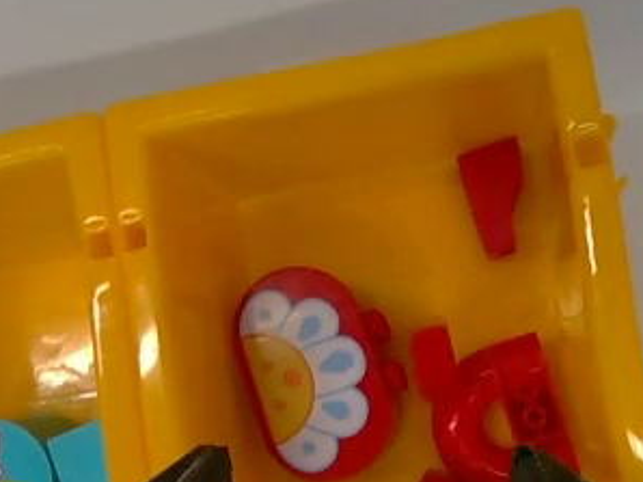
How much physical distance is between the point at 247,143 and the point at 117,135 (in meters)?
0.03

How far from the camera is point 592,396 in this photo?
20.7 cm

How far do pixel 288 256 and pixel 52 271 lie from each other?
3.27 inches

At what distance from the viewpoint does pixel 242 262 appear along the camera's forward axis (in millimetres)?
277

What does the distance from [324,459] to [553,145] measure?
0.347 ft

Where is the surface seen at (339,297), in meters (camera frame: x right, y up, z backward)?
(0.005, -0.016, -0.245)

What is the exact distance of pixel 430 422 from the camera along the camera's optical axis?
263 mm

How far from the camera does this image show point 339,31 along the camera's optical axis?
29.5cm

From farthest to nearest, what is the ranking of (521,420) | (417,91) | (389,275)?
(389,275) > (521,420) > (417,91)

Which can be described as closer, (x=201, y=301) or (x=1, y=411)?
(x=201, y=301)

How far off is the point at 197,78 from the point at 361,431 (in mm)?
138

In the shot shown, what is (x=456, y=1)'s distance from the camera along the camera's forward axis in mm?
289

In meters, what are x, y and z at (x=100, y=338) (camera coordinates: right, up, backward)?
(-0.054, -0.024, -0.212)

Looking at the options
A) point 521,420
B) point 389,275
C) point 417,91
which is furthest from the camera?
point 389,275

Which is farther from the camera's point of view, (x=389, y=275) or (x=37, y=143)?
(x=389, y=275)

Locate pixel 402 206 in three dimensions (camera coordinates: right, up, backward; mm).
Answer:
(26, 11, -278)

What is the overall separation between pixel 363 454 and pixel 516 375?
0.05 metres

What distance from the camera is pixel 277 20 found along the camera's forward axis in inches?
11.84

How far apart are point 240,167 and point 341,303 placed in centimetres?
4.9

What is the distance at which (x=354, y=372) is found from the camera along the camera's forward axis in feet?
0.79

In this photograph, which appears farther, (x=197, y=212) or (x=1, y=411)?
(x=1, y=411)

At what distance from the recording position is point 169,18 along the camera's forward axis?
1.014 feet

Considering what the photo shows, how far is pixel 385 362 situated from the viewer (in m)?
0.25
